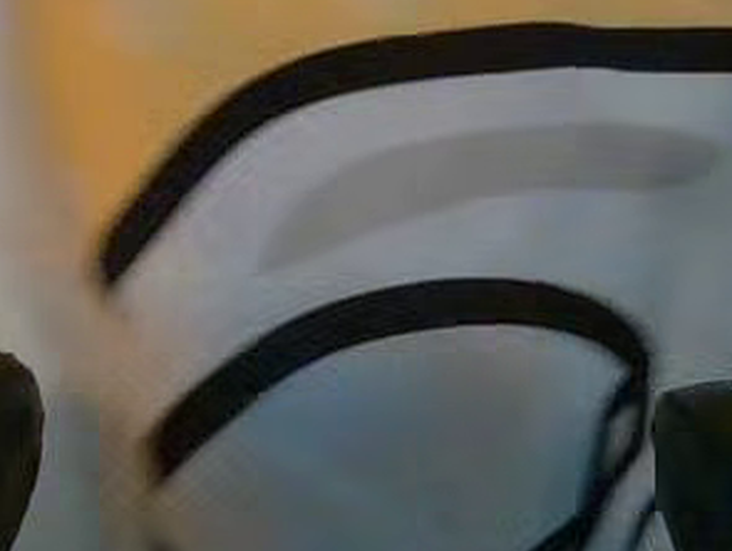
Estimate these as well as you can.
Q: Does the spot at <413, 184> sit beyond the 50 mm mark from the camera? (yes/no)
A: Yes.
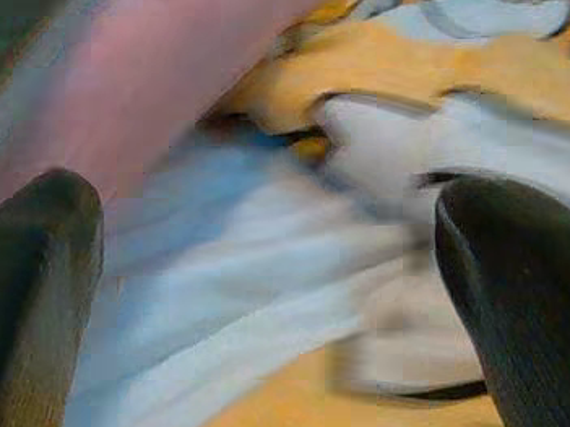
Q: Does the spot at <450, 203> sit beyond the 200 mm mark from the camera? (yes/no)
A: No.
